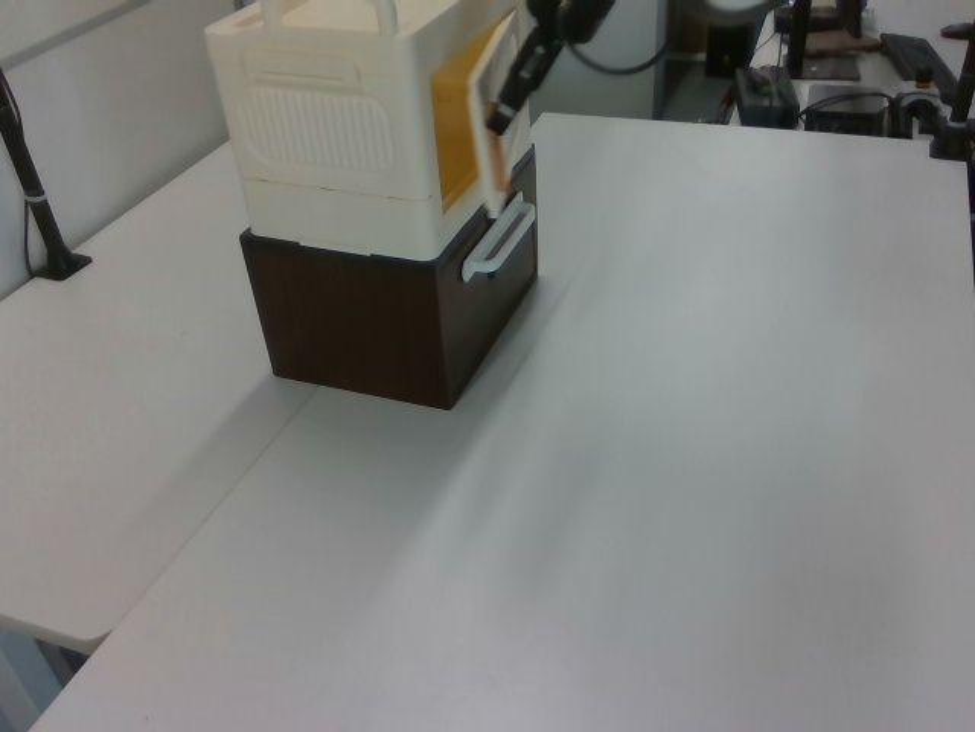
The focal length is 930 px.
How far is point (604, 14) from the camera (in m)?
0.872
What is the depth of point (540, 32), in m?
0.878
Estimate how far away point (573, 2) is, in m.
0.855
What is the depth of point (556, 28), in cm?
87.0
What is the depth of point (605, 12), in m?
0.871
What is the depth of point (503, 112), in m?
0.955
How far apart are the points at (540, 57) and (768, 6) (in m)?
0.225
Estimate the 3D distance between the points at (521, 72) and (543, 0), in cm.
6.7
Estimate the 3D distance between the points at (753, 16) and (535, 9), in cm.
21.3
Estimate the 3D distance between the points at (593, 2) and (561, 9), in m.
0.030
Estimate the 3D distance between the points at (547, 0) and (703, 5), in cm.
16.8
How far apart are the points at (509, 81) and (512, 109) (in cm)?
5.5
